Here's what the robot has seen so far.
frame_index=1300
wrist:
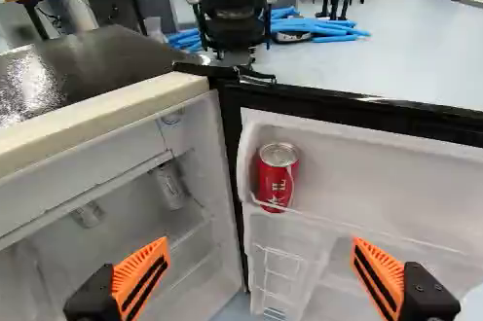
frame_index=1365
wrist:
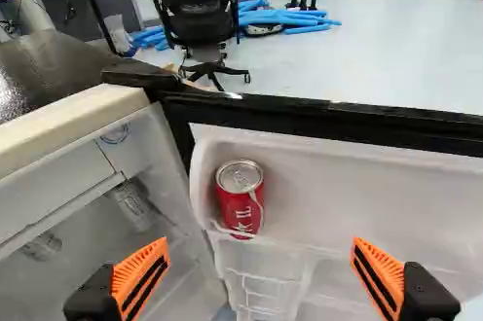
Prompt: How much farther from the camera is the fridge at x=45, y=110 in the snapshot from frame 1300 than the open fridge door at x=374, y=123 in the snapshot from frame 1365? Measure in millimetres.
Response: 36

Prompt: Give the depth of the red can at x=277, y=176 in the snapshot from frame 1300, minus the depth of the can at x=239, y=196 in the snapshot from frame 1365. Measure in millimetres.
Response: 57

